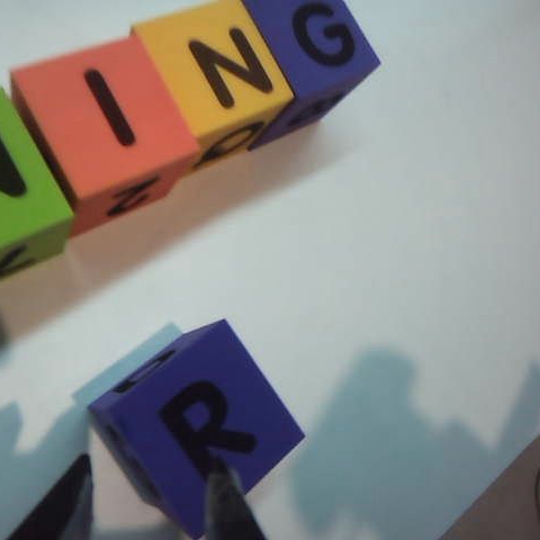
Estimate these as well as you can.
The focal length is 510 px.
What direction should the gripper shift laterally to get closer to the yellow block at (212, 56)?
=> Right.
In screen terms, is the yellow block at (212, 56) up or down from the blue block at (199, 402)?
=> Up.
